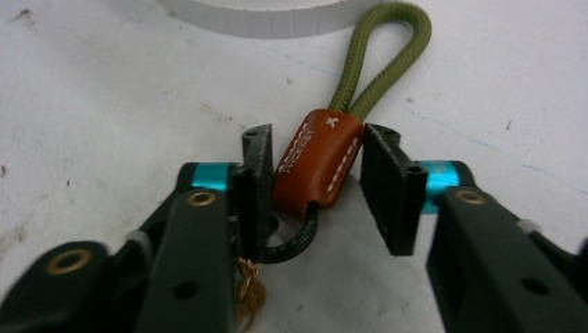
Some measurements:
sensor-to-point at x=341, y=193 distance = 10.7 centimetres
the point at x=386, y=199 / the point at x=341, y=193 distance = 2.7 centimetres
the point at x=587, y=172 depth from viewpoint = 10.5 centimetres
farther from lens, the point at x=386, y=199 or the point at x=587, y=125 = the point at x=587, y=125
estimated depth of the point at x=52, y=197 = 11.2 centimetres
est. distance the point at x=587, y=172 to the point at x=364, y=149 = 8.0 centimetres
